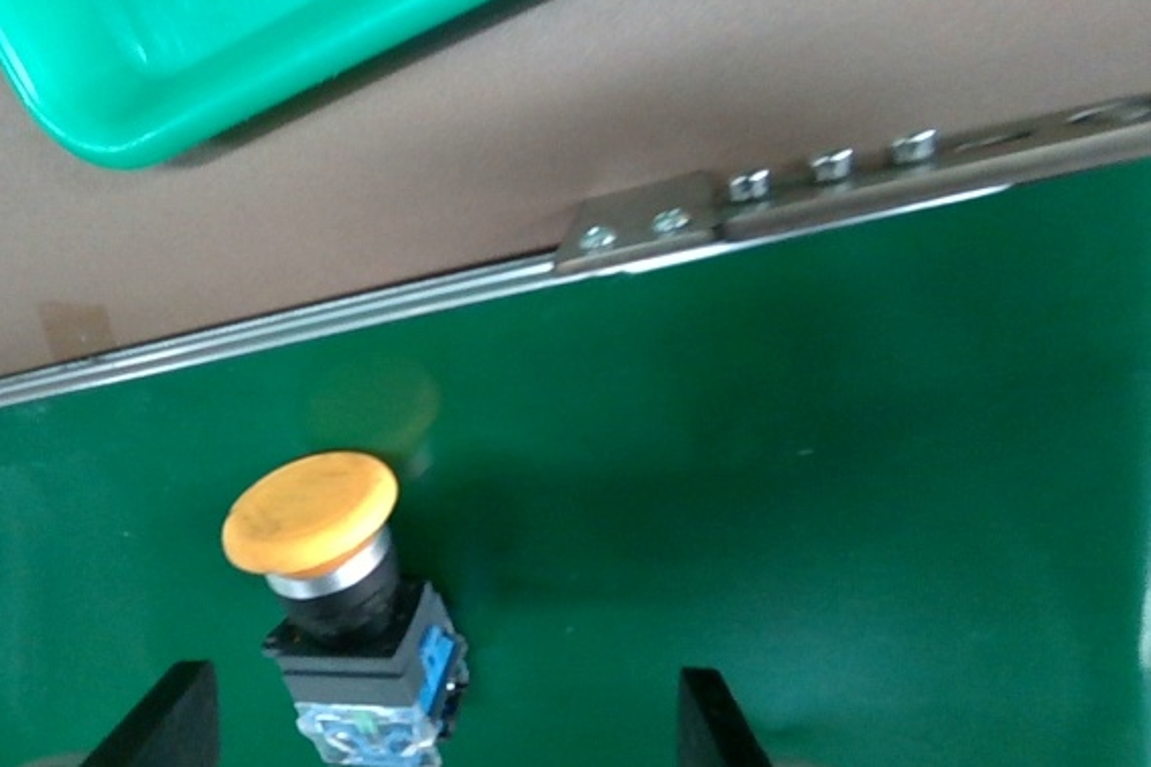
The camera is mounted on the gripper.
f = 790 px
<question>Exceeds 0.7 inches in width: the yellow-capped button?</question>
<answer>Yes</answer>
